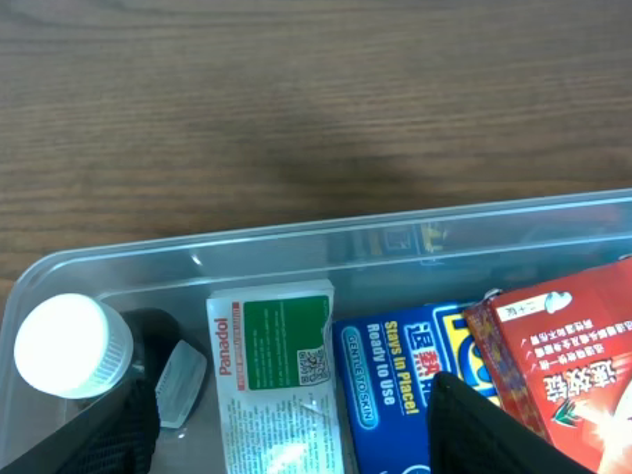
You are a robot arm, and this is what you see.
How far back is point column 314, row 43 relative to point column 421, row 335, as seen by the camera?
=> approx. 0.12 metres
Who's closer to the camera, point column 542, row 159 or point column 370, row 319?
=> point column 370, row 319
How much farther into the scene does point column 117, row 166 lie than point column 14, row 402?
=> approx. 0.15 metres
